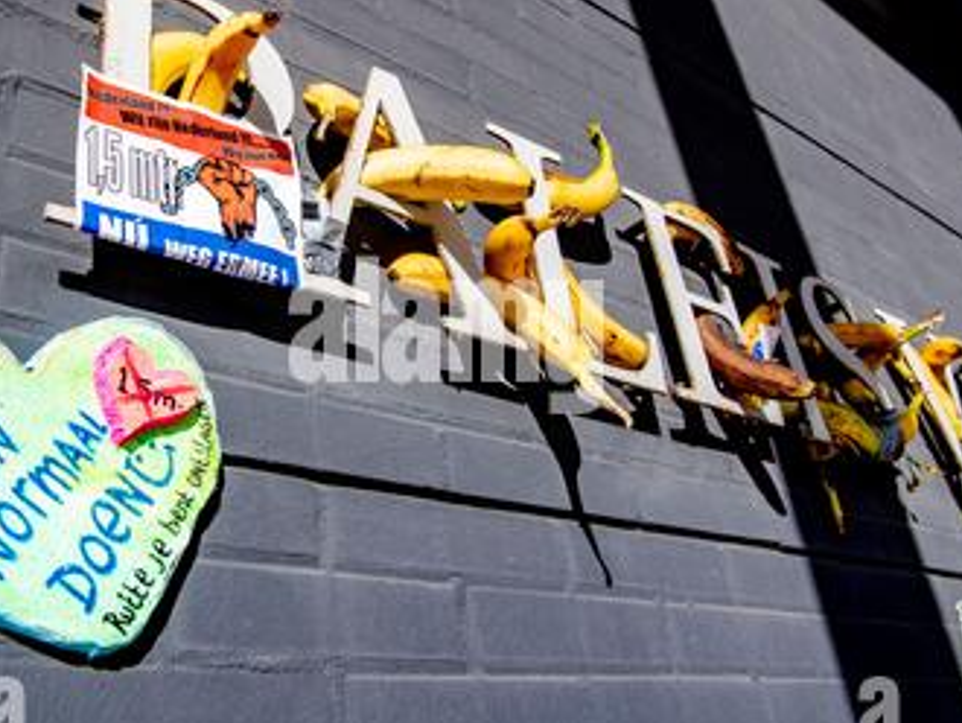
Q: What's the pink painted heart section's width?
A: 3.1 inches
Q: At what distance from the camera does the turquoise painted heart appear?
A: 35.9 inches
